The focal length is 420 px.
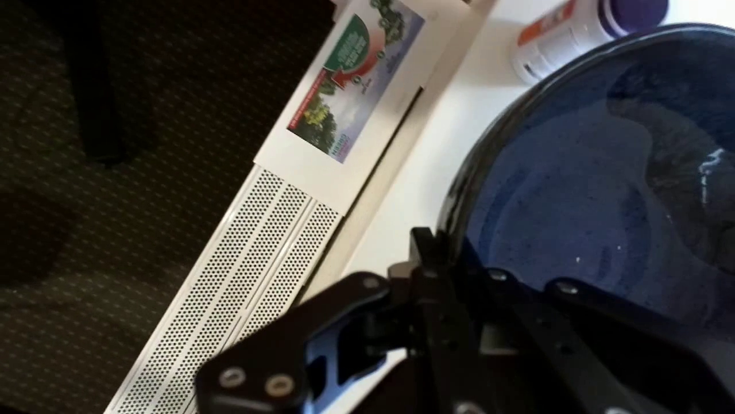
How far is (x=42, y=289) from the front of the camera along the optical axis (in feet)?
3.224

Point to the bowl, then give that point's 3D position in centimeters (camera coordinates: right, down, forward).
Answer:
(575, 189), at (9.3, -0.9, 18.9)

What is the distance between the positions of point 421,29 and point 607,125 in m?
0.357

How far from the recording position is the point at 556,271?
0.192 m

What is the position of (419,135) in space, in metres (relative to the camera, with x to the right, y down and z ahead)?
(0.041, -0.058, 0.331)

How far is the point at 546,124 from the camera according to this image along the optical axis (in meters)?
0.177

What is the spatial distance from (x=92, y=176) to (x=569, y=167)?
109.2 cm

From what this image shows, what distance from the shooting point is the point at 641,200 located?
0.642ft

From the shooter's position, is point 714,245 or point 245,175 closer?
point 714,245

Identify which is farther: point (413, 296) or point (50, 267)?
point (50, 267)

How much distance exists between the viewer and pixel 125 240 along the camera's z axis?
101.5 centimetres

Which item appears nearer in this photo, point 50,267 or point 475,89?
point 475,89

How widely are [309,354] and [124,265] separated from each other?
109.4 centimetres

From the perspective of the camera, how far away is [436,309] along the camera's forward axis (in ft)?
0.333

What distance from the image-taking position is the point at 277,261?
46.9cm

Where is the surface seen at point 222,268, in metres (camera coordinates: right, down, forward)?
(-0.157, 0.064, 0.458)

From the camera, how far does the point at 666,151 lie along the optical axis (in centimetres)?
19.1

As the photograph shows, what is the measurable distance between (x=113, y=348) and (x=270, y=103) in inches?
28.05
